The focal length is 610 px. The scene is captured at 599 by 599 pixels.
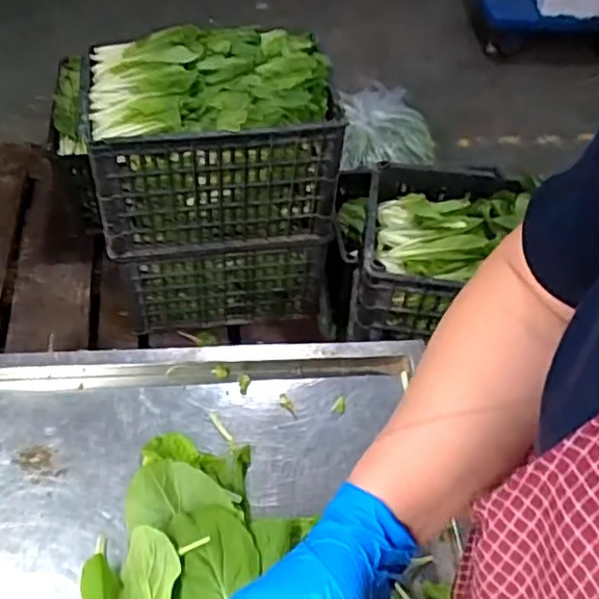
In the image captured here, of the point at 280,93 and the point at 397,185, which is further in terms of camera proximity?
the point at 397,185

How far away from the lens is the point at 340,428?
0.606 metres

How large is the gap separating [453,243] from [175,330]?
2.159 ft

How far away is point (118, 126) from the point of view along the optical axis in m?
1.076

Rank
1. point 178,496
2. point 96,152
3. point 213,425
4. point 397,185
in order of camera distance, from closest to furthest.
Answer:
point 178,496
point 213,425
point 96,152
point 397,185

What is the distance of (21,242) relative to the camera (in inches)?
64.79

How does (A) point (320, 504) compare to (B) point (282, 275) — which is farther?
(B) point (282, 275)

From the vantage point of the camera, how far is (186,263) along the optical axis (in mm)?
1291

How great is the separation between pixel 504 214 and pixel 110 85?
783 mm

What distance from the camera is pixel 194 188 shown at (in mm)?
1151

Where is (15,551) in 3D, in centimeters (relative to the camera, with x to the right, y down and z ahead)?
(-24.6, 21.8, 50.5)

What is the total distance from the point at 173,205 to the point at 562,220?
90.3 cm

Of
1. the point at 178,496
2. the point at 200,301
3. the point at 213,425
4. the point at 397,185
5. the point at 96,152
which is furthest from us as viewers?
the point at 200,301

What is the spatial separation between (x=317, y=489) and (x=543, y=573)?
0.321 meters

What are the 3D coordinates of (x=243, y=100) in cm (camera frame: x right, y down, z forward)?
(-9.9, -34.8, 108.0)

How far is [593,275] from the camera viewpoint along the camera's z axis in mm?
375

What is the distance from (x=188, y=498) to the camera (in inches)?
20.86

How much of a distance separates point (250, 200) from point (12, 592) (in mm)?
846

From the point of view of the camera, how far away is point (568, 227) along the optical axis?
1.222 feet

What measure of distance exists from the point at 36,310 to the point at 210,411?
41.24 inches

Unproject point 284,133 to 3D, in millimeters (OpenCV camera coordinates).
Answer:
(-29, -297, 1112)

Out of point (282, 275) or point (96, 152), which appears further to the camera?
point (282, 275)

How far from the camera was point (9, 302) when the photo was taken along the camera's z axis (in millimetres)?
1478
